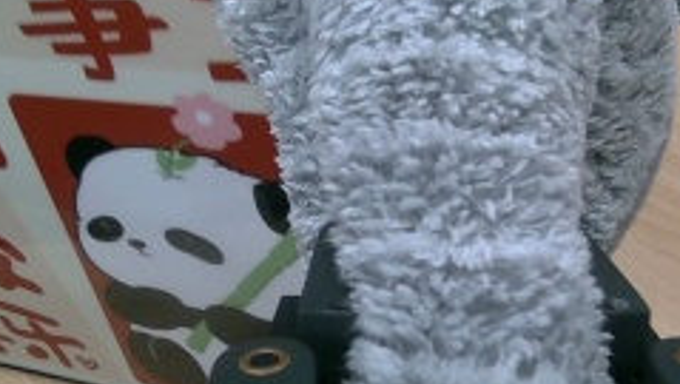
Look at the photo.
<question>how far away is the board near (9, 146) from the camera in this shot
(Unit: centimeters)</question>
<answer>~22.3 cm</answer>
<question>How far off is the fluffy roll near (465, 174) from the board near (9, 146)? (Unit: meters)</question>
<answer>~0.197 m</answer>
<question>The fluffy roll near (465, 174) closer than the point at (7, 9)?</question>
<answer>yes</answer>
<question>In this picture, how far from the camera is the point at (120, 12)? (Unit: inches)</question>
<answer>~6.6 in</answer>
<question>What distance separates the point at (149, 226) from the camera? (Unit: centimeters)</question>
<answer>~22.2 cm</answer>
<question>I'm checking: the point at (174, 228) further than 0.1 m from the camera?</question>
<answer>yes</answer>
